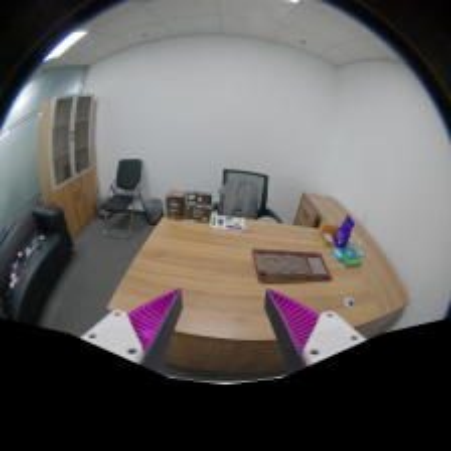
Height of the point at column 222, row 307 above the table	0.0 cm
